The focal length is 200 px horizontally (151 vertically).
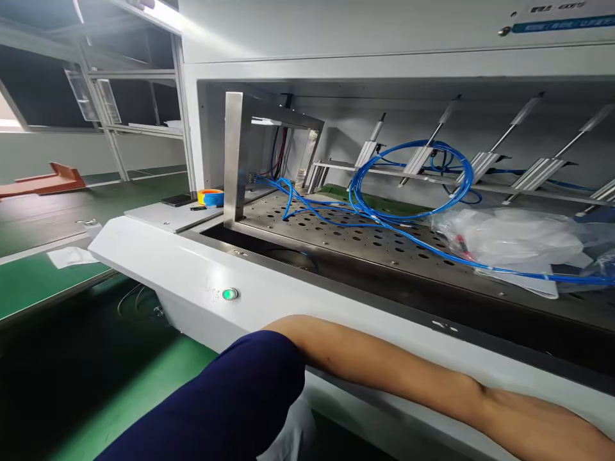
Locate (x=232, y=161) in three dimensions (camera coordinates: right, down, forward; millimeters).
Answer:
(-169, -207, 429)

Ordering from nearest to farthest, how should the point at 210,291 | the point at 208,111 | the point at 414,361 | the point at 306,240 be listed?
the point at 414,361 < the point at 210,291 < the point at 306,240 < the point at 208,111

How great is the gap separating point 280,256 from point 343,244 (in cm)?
47.1

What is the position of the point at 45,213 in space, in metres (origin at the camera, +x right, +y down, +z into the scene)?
(-1.277, -0.107, 0.727)

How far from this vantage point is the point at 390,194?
1131mm

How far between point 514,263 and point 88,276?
44.01 inches

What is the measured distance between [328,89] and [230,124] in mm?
636

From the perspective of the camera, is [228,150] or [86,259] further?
[86,259]

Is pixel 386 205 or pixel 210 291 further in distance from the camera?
pixel 386 205

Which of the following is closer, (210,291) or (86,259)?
(210,291)

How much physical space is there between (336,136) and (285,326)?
1067 mm

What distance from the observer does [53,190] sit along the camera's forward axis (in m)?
0.945

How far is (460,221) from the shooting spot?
2.223 ft

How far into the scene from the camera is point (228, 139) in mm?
401

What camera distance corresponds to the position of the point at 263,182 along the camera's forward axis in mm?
1005

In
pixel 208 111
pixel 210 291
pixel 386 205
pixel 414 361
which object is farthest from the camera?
pixel 386 205

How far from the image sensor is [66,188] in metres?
0.992

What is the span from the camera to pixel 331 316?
35.4 cm

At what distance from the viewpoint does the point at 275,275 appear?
411 millimetres

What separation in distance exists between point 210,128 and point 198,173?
19.9cm

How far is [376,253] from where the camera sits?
1.730 feet

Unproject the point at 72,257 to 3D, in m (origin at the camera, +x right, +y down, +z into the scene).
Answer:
(-0.838, 0.130, 0.553)

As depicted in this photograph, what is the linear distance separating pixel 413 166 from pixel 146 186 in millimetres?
1910
